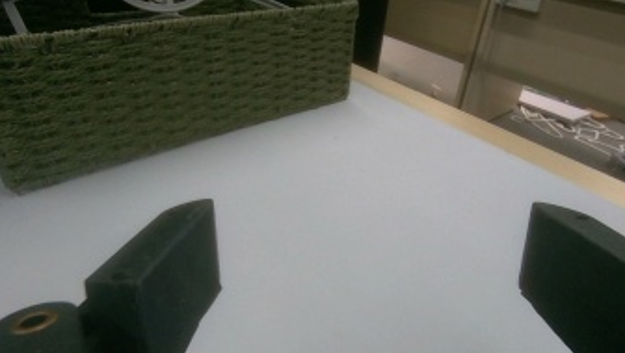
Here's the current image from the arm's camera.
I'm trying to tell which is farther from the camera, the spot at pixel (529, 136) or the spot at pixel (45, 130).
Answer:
the spot at pixel (529, 136)
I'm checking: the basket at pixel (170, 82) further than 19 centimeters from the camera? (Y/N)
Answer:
Y
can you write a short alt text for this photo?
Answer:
a robot gripper's view over a mostly bare white tabletop with a container near the back.
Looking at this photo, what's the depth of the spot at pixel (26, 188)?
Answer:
33.7 centimeters
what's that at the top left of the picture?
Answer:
a green woven basket
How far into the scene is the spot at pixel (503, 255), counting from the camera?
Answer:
30.3 centimeters
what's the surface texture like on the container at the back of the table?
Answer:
it has a bumpy weave running in horizontal rows, like twisted cord or rope.
